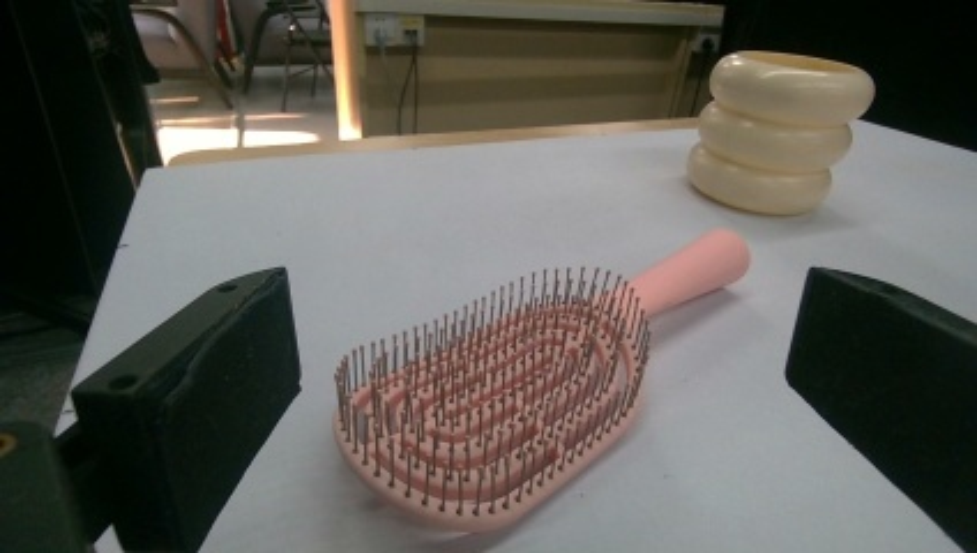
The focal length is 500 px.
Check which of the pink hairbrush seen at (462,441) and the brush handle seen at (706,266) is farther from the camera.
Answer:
The brush handle is the farther one.
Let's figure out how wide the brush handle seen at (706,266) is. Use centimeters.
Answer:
I'd put it at 2.5 centimeters.
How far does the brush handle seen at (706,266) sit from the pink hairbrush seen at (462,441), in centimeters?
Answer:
I'd say 15.8 centimeters.
